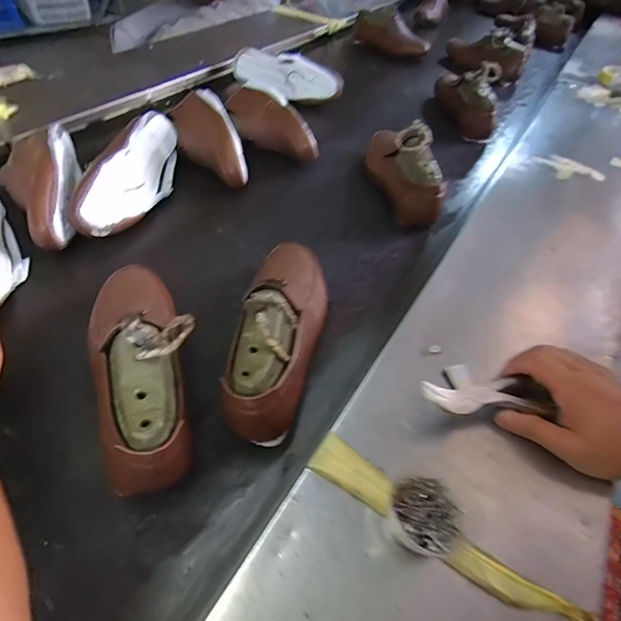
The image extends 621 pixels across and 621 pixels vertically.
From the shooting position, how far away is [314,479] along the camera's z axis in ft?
1.023

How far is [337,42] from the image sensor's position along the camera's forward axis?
4.105ft

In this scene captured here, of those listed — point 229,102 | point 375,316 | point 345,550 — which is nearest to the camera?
point 345,550

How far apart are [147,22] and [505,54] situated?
1049 millimetres

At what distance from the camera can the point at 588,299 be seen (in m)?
0.476

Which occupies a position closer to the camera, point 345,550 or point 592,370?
point 345,550

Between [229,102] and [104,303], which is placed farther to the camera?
[229,102]

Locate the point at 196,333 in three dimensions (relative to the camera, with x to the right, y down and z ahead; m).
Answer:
(-0.144, 0.029, 0.486)

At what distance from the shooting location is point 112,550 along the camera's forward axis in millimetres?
306

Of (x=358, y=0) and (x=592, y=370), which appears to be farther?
(x=358, y=0)

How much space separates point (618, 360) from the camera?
1.375 ft

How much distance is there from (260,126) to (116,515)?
61.6 cm

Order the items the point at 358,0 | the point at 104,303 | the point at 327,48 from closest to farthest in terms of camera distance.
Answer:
the point at 104,303 → the point at 327,48 → the point at 358,0

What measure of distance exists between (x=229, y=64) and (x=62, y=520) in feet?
3.125

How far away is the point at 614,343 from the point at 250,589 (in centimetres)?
45.1

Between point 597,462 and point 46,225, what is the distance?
2.079 feet

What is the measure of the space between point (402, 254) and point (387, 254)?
0.030 meters

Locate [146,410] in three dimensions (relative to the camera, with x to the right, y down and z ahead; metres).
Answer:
(-0.126, 0.077, 0.294)

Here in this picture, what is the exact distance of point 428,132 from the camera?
22.15 inches

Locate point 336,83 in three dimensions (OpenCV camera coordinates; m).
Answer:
(0.058, -0.500, 0.846)

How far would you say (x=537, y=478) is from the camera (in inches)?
13.01

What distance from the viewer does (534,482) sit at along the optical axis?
1.074 feet

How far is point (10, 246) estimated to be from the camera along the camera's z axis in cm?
50.7
